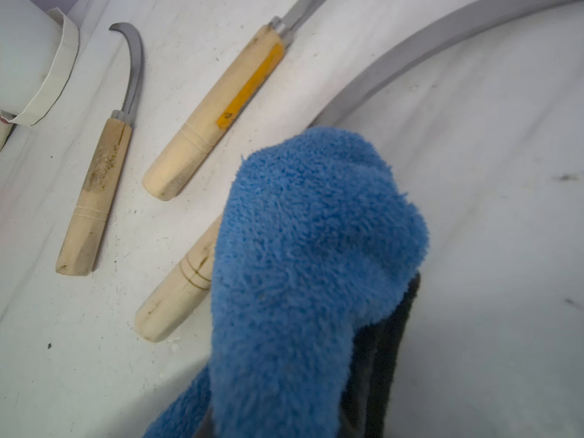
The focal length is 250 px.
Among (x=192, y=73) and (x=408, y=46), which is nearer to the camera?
(x=408, y=46)

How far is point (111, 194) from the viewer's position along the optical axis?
198 millimetres

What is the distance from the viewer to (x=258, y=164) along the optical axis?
87 mm

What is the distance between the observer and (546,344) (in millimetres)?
93

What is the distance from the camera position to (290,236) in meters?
0.067

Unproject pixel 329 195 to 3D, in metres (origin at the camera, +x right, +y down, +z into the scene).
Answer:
(0.010, -0.006, 0.071)

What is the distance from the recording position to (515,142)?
4.25 inches

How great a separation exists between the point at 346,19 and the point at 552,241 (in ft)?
0.479

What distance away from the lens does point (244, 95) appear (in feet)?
0.516

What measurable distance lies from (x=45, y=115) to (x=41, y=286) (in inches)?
9.02

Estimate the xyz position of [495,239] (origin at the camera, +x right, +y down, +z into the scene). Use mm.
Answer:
(79, 8, 104)

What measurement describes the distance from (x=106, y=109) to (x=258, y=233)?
282 mm

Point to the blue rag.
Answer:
(304, 265)

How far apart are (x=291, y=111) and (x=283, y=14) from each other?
0.252 feet

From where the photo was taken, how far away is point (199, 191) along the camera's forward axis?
0.554 ft

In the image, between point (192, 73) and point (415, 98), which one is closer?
point (415, 98)

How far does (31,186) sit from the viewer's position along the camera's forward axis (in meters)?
0.278

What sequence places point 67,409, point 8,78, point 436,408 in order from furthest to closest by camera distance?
point 8,78
point 67,409
point 436,408
